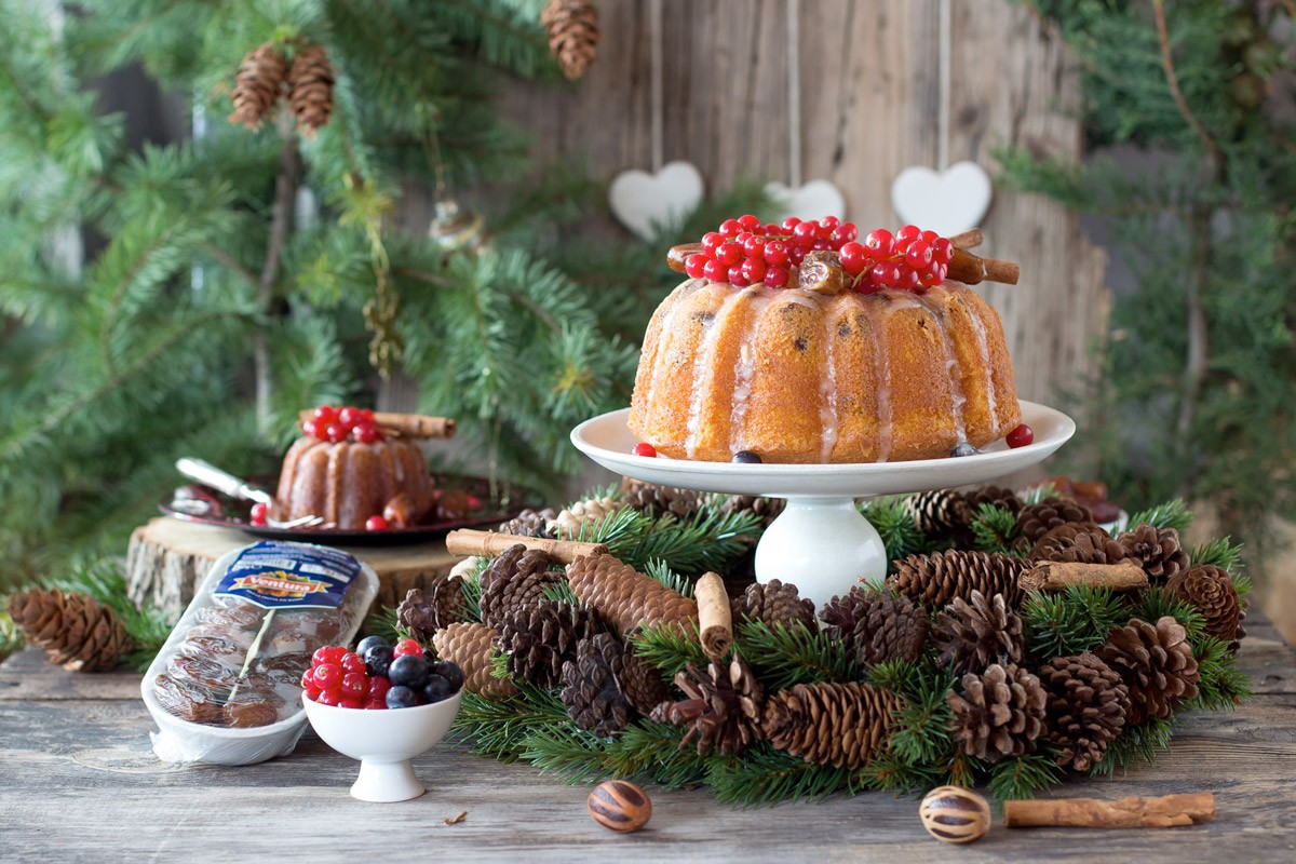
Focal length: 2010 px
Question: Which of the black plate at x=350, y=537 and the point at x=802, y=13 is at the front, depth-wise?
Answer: The black plate at x=350, y=537

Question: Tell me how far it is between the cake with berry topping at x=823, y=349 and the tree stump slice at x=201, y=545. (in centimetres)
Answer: 44.0 centimeters

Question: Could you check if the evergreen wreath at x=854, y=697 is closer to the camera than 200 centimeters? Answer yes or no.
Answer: Yes

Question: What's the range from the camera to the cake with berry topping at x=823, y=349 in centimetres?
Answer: 101.0 centimeters

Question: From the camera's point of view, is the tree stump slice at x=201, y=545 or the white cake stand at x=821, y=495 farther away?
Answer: The tree stump slice

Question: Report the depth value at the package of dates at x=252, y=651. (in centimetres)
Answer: 103.3 centimeters

